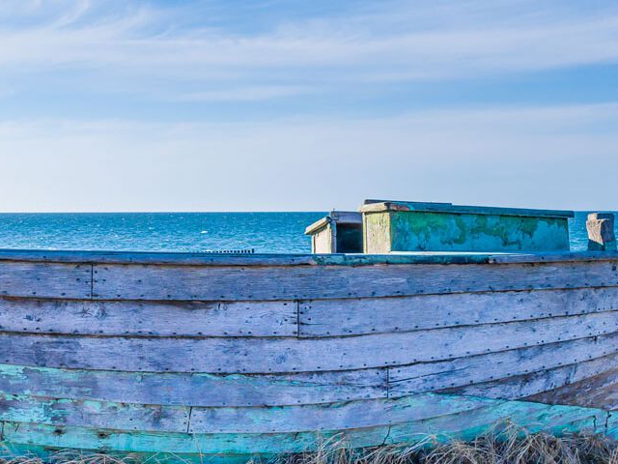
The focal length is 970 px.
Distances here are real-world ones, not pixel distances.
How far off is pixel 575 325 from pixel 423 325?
1142 millimetres

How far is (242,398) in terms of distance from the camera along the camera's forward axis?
429 cm

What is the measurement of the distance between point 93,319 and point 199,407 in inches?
24.7

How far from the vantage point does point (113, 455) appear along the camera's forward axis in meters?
4.21

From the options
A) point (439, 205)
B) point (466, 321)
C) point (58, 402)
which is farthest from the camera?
point (439, 205)

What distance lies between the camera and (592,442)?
18.9ft

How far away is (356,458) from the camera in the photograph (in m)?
4.65

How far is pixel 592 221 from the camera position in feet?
22.2

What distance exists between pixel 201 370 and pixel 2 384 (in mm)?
863

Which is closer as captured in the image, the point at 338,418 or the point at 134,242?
the point at 338,418

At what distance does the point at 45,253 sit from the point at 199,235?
71.8 metres

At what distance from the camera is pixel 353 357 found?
4480 millimetres

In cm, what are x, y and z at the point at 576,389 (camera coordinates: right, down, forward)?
(140, 85, 558)

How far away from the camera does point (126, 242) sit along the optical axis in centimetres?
5708

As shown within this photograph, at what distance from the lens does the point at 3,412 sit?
13.2ft

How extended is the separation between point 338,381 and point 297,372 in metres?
0.22

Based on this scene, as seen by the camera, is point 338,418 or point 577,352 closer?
point 338,418

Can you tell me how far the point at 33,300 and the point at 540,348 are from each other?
2643mm

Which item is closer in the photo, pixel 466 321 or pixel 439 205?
pixel 466 321

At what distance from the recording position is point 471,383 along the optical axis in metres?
4.95

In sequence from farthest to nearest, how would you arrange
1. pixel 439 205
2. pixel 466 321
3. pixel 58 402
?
pixel 439 205
pixel 466 321
pixel 58 402

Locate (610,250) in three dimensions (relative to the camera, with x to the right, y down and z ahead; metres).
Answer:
(1.71, 0.11, 6.10)

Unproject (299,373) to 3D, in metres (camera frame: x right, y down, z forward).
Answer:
(-0.05, 0.63, 4.37)
